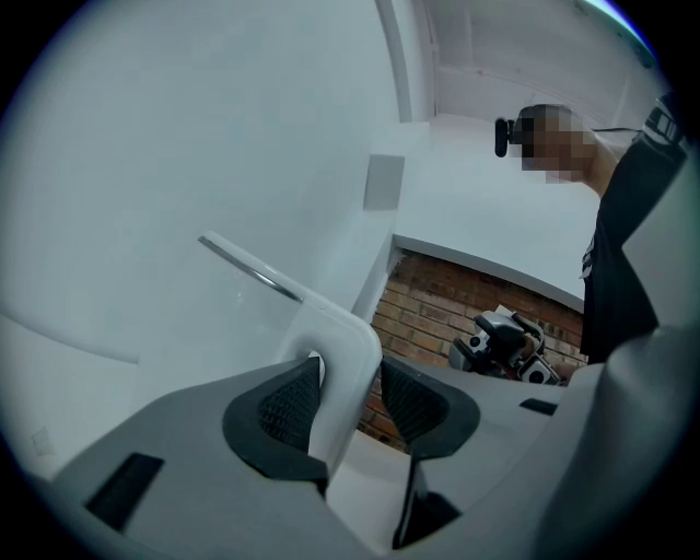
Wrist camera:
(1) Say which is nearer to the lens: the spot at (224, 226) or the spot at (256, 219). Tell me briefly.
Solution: The spot at (224, 226) is closest.
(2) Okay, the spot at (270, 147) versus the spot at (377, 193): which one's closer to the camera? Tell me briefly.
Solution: The spot at (270, 147) is the nearer one.
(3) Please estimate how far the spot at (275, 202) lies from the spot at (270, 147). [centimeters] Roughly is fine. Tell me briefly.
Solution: My estimate is 11 centimeters.
